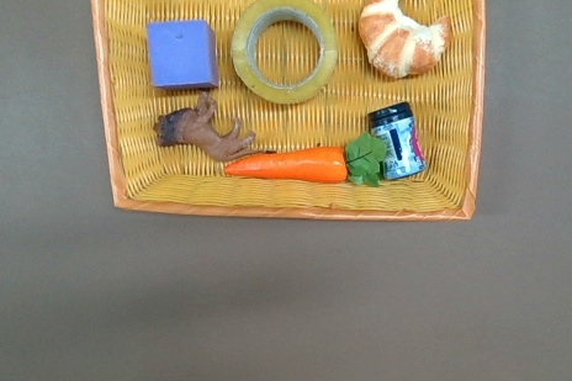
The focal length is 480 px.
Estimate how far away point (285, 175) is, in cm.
55.0
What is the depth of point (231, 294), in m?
0.590
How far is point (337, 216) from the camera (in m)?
0.521
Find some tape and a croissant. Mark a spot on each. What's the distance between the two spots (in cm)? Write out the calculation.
Tape: at (271, 9), depth ≈ 49.0 cm
Croissant: at (403, 48), depth ≈ 49.7 cm
Gap across the image ≈ 14.2 cm
Depth gap = 49.7 - 49.0 = 0.7 cm
Straight-line distance = sqrt(gap across the image^2 + depth gap^2) = sqrt(14.2^2 + 0.7^2) = 14.2 cm
